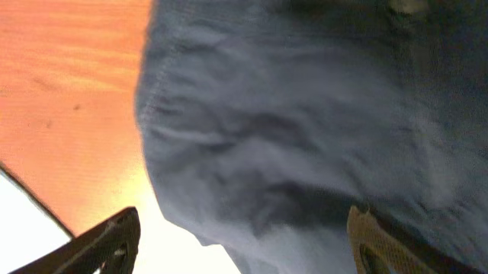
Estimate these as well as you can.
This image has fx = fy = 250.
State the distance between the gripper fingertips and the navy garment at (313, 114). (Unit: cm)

About 13.4 cm

